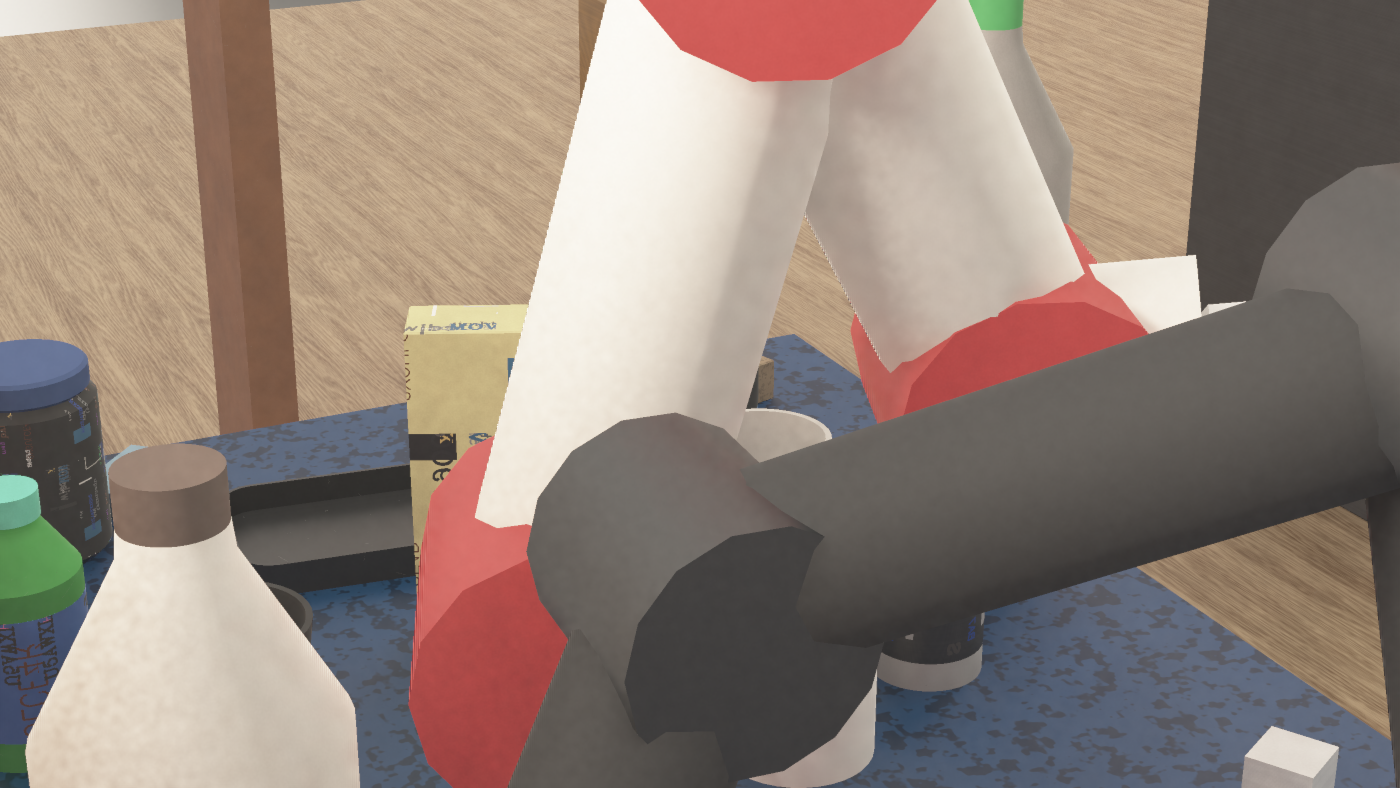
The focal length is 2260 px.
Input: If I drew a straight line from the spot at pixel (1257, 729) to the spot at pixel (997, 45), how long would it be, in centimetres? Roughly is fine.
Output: 35 centimeters
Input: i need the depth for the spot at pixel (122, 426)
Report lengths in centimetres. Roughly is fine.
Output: 312 centimeters
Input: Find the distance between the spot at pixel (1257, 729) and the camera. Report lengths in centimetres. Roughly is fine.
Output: 107 centimeters
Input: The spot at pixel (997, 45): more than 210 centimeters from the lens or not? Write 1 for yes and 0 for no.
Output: 0
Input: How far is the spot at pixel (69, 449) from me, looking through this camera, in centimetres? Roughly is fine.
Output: 119 centimeters
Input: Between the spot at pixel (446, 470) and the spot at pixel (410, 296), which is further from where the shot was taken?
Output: the spot at pixel (410, 296)
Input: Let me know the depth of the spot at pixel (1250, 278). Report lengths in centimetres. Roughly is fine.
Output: 297 centimeters
